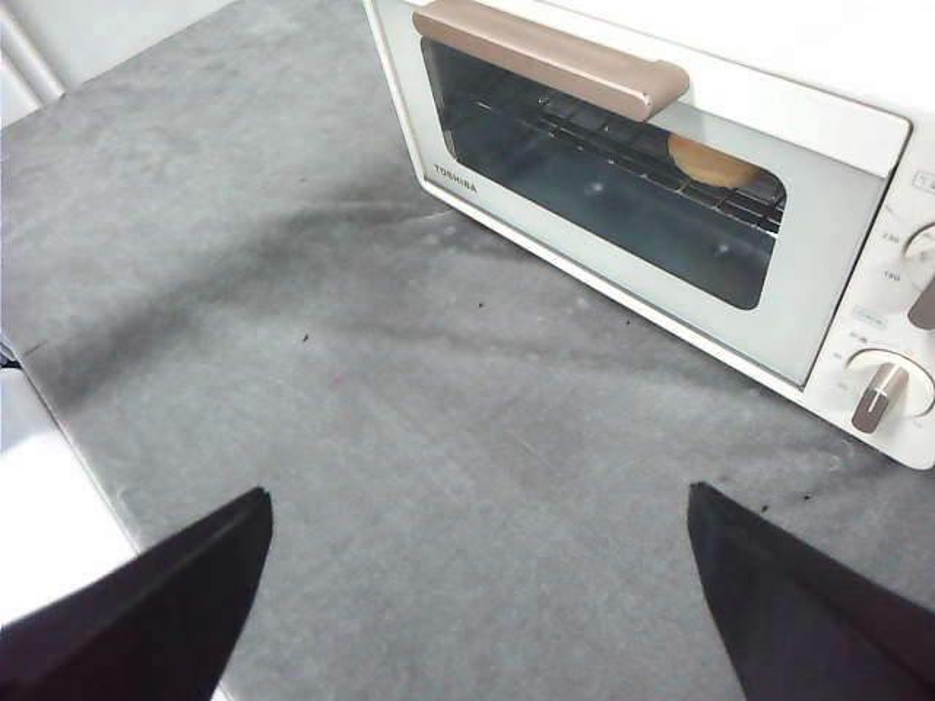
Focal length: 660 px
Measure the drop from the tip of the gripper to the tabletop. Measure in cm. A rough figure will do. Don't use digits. Twenty-three centimetres
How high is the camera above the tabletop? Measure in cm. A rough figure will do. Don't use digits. Thirty-five centimetres
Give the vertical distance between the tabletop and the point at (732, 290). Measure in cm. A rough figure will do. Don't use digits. Eight centimetres
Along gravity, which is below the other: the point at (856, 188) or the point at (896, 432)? The point at (896, 432)
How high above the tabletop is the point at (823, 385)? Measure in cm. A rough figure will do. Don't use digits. Five centimetres
